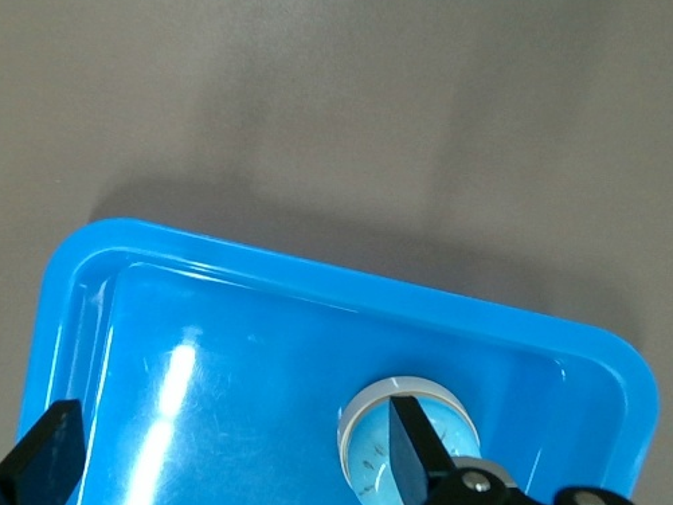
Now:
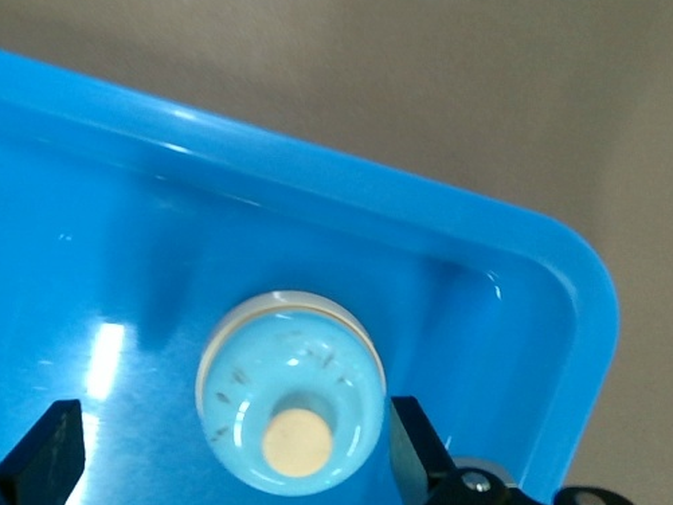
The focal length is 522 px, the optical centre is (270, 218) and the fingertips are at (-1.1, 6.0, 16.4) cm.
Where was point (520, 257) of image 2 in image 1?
[579, 358]
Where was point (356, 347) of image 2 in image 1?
[457, 419]
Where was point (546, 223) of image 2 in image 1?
[597, 334]
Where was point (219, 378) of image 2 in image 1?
[364, 449]
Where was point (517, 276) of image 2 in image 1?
[577, 367]
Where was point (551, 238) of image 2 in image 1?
[602, 344]
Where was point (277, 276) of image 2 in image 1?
[394, 364]
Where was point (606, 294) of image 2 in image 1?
[647, 380]
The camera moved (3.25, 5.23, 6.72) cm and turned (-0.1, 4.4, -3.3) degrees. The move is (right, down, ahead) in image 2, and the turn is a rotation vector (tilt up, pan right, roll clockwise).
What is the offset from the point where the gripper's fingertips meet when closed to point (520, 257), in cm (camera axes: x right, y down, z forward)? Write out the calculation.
Same point in image 1: (579, 358)
Lens distortion: small
Without the rotation = (579, 358) rotated by (0.1, -4.4, 3.3) degrees = (519, 367)
Disparity in y = 367 - 257 = 110 px
Pixels from centre = 367 - 218 = 149 px
Depth = (focal length * move down - pixels from centre * move ahead) / disparity = (522 * 5.23 - 149 * 6.72) / 110 = (2730.06 - 1001.28) / 110 = 1728.78 / 110 = 15.7 cm
Right of the camera = (x - centre x) * depth / focal length = (520 - 270) * 15.7 / 522 = 7.5 cm
Down from the camera = (y - centre y) * depth / focal length = (257 - 218) * 15.7 / 522 = 1.2 cm
Offset = (right, down, depth) - fingertips = (7.5, 1.2, 15.7) - (-1.1, 6.0, 16.4) = (8.6, -4.8, -0.7) cm
Would the fingertips close on that exact spot? no
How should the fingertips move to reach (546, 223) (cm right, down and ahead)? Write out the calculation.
Same point in image 1: (597, 334)
Lens distortion: small
Without the rotation = (597, 334) rotated by (0.1, -4.4, 3.3) degrees = (537, 345)
Disparity in y = 345 - 223 = 122 px
Pixels from centre = 345 - 218 = 127 px
Depth = (focal length * move down - pixels from centre * move ahead) / disparity = (522 * 5.23 - 127 * 6.72) / 122 = (2730.06 - 853.44) / 122 = 1876.62 / 122 = 15.4 cm
Right of the camera = (x - centre x) * depth / focal length = (546 - 270) * 15.4 / 522 = 8.1 cm
Down from the camera = (y - centre y) * depth / focal length = (223 - 218) * 15.4 / 522 = 0.1 cm
Offset = (right, down, depth) - fingertips = (8.1, 0.1, 15.4) - (-1.1, 6.0, 16.4) = (9.2, -5.9, -1.0) cm
Would the fingertips close on that exact spot? no
